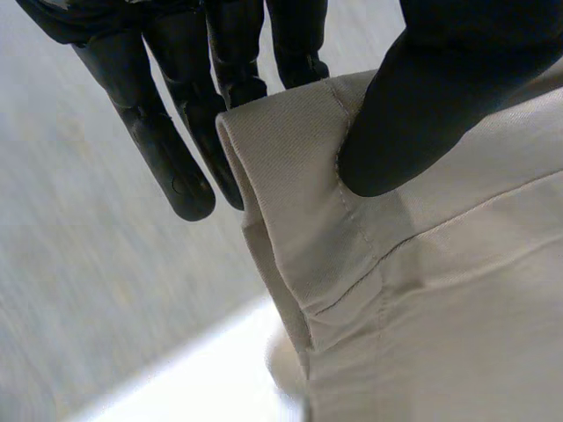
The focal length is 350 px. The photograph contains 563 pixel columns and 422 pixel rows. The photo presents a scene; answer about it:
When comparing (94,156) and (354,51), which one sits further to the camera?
(354,51)

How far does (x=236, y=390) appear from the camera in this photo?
43.7cm

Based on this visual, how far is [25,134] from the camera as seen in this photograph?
0.53 m

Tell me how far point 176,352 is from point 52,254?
0.855 feet

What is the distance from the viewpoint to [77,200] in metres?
0.56

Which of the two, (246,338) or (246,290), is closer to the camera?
(246,338)

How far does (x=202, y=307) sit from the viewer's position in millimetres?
617

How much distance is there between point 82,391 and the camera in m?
0.56

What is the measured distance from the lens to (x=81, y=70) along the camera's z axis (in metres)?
0.55

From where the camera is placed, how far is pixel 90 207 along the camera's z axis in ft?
1.84

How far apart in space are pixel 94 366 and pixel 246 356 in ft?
0.90

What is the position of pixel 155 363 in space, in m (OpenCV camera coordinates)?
(-0.220, 0.260, 0.595)

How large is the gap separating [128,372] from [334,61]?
0.69 metres

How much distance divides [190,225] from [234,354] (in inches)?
9.07

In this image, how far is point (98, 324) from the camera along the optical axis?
56.8 centimetres

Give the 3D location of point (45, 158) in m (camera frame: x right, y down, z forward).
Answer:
(-0.375, -0.088, 0.541)

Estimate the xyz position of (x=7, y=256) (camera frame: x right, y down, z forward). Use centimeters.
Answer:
(-42.5, 6.6, 52.9)

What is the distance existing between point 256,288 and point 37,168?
0.41 meters

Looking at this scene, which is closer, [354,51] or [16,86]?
[16,86]

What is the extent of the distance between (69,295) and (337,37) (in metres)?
0.68

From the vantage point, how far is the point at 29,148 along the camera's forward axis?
1.753 feet
